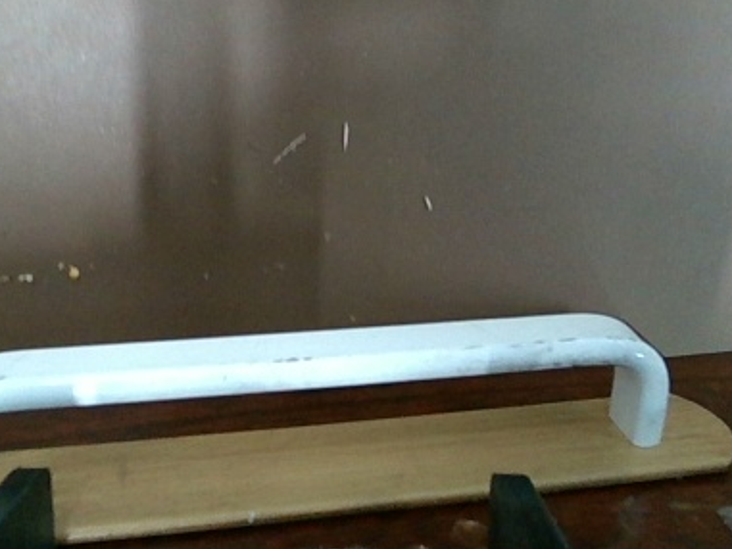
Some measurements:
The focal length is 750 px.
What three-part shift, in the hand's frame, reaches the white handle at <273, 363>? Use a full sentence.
The gripper-frame move from the fingertips to the white handle at <273, 363> is 0.0 inches to the right, 1.2 inches up and 0.0 inches back.
